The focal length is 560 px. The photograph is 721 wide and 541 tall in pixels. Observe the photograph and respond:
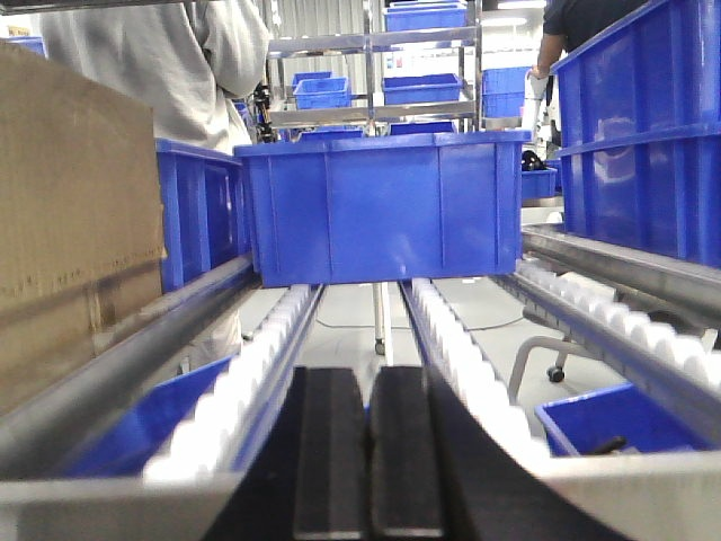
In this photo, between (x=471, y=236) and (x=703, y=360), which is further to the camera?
(x=471, y=236)

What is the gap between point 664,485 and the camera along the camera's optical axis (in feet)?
0.63

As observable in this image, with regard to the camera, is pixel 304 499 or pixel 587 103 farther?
pixel 587 103

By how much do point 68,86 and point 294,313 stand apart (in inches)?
11.27

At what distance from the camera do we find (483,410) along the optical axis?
1.072 feet

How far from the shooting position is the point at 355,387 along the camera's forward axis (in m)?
0.11

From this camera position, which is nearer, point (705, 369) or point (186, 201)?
point (705, 369)

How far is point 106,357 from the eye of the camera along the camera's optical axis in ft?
1.29

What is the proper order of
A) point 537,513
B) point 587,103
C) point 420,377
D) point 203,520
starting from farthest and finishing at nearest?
point 587,103
point 203,520
point 420,377
point 537,513

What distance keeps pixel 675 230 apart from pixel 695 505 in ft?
1.79

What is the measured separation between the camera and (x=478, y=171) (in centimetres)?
66.4

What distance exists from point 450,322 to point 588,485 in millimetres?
319

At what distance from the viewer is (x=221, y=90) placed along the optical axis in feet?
3.87

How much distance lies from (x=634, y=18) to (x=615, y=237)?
28.4cm

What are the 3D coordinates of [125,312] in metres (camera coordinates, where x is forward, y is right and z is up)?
(0.481, -0.200, -0.052)

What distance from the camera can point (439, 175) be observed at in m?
0.66

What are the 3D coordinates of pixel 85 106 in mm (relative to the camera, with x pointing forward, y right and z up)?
(426, -207, 110)

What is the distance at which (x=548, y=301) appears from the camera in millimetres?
557

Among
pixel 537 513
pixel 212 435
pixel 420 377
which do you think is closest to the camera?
pixel 537 513

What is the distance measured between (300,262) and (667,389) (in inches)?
17.04

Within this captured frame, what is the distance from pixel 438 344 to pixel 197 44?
0.88 m

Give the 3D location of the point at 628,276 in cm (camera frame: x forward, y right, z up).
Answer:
(64.4, 30.5, -2.8)

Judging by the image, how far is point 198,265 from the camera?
674 millimetres
